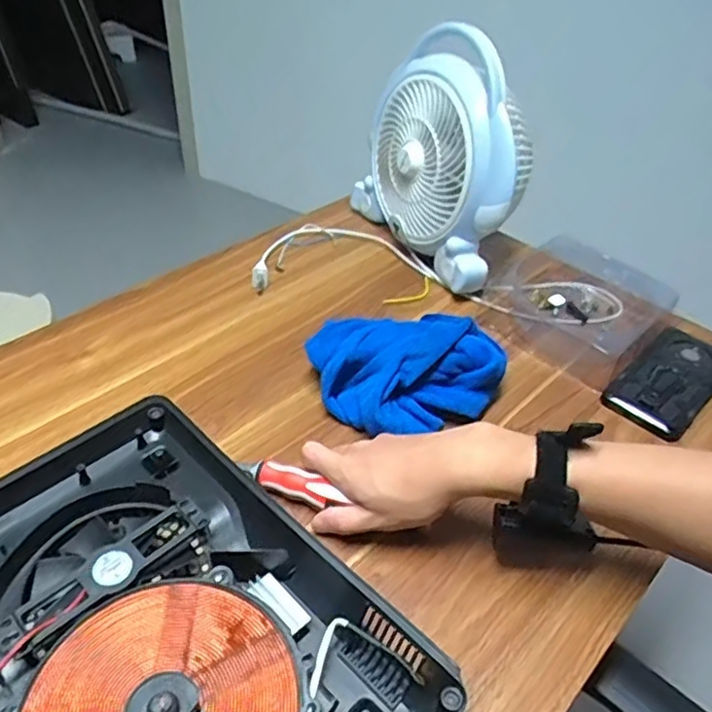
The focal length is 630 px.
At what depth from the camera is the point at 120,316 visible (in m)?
0.709

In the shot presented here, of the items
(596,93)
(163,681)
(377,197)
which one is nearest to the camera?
(163,681)

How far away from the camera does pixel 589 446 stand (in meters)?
0.425

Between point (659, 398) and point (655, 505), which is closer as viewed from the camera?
point (655, 505)

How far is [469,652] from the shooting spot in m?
0.446

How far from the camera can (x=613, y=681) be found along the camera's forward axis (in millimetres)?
522

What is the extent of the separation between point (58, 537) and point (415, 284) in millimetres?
516

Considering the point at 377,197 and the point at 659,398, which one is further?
the point at 377,197

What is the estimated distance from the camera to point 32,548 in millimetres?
446

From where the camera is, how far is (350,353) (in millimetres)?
593

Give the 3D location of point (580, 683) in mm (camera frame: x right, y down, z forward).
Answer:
(152, 222, 430)

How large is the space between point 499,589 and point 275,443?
232 mm

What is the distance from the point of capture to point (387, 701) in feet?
1.307

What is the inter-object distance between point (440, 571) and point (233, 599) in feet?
0.549

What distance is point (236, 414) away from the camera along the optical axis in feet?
2.009

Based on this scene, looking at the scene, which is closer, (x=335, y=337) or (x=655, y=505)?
(x=655, y=505)

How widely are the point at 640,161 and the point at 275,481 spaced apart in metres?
0.440

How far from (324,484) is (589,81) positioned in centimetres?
60.4

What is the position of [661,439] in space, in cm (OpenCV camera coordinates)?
(29.6, 8.0, 61.3)

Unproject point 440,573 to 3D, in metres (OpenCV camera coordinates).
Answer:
(0.065, 0.168, 0.490)

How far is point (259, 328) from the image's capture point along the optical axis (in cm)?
71.2

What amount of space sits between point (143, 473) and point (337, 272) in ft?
1.310

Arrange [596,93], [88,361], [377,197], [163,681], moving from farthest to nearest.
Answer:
1. [377,197]
2. [596,93]
3. [88,361]
4. [163,681]
